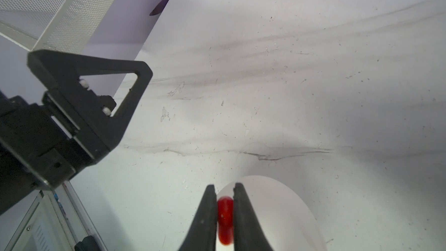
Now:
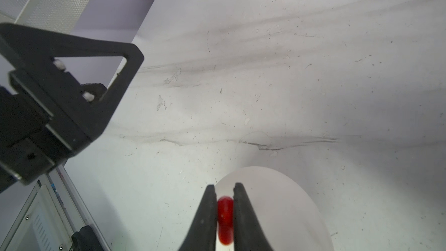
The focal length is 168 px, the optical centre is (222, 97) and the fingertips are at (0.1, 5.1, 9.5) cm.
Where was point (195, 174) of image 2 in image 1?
[197, 184]
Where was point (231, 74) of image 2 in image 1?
[232, 87]
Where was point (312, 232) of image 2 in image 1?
[307, 236]
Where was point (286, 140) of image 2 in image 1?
[284, 150]
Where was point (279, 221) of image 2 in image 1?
[278, 226]
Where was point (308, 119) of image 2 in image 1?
[304, 131]
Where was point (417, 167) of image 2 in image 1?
[404, 176]
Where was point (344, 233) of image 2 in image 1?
[339, 240]
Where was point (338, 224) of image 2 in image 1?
[333, 231]
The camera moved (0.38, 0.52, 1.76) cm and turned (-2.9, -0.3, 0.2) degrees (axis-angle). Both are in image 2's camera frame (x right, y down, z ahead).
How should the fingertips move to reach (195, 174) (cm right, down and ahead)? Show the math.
In image 1: (197, 184)
Lens distortion: small
Corrected for the turn = (197, 184) rotated by (2.9, 0.3, -0.2) degrees = (199, 174)
Disparity in x = 199 - 195 = 4 px, too small to triangulate
Depth by eye ≈ 26.2 cm
Right of the camera ≈ -4.3 cm
Down from the camera ≈ 11.3 cm
Offset = (right, down, depth) - fingertips = (-4.3, 11.3, 26.2) - (0.1, 5.1, 9.5) = (-4.4, 6.2, 16.7) cm
Would closing now pinch that exact spot? no
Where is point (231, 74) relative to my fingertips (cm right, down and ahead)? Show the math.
In image 1: (232, 87)
Lens distortion: small
Corrected for the turn = (232, 87) rotated by (2.9, 0.3, -0.2) degrees = (233, 78)
Disparity in y = 78 - 74 = 4 px, too small to triangulate
Depth by eye ≈ 28.4 cm
Right of the camera ≈ 1.4 cm
Down from the camera ≈ -3.6 cm
Offset = (right, down, depth) - fingertips = (1.4, -3.6, 28.4) - (0.1, 5.1, 9.5) = (1.3, -8.7, 18.9) cm
Would closing now pinch that exact spot? no
